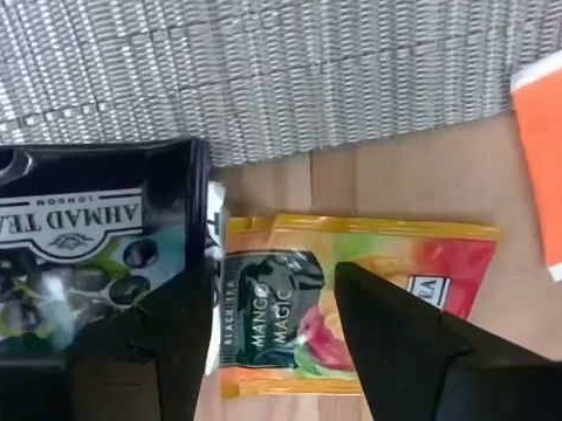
Question: the camera and the surface at (431, 132) more than 70 millimeters apart?
Options: No | Yes
Answer: Yes

Question: Report the depth value at the black sachet at (48, 246).
Options: 35 millimeters | 85 millimeters | 54 millimeters
Answer: 85 millimeters

Question: depth from camera for the surface at (532, 84)
Options: 90 millimeters | 195 millimeters | 423 millimeters | 916 millimeters
Answer: 90 millimeters

Question: I'd like the distance from the camera to the yellow-brown tea sachet at (364, 263).
Options: 325 millimeters | 576 millimeters | 104 millimeters | 183 millimeters
Answer: 104 millimeters

